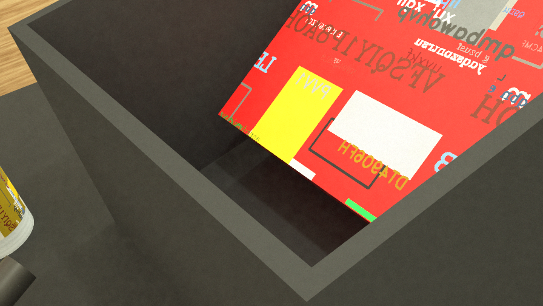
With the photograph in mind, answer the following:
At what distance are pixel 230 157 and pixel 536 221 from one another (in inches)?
12.06

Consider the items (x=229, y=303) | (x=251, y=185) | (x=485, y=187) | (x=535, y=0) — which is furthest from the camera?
(x=251, y=185)

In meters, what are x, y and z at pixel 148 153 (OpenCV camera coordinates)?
(-0.052, 0.000, 0.302)

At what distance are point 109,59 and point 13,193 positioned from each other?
144mm

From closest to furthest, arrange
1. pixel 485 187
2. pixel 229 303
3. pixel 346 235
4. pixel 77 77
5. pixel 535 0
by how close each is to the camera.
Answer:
pixel 485 187 → pixel 229 303 → pixel 77 77 → pixel 535 0 → pixel 346 235

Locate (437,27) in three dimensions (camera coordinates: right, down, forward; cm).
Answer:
(9.7, -7.4, 42.4)

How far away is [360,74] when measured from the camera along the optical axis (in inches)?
17.44

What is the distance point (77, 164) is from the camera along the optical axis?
61.1 centimetres

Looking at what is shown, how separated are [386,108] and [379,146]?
0.97 inches

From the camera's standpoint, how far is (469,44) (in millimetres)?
405

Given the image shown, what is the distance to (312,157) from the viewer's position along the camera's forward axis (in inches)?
17.17

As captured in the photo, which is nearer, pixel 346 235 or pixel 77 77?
pixel 77 77

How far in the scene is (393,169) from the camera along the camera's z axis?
39.8 centimetres

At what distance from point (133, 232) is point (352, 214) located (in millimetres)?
148

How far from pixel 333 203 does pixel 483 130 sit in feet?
0.47

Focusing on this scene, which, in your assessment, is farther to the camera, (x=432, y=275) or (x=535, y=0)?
(x=535, y=0)

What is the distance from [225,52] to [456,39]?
18.0 centimetres

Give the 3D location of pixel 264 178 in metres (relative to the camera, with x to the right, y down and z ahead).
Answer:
(-0.005, 0.018, 0.532)

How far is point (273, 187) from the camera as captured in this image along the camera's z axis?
1.710ft

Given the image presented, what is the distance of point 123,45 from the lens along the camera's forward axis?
1.563 ft

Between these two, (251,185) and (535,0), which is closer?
(535,0)

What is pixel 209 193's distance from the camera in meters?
0.27

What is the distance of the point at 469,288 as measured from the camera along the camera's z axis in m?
0.28
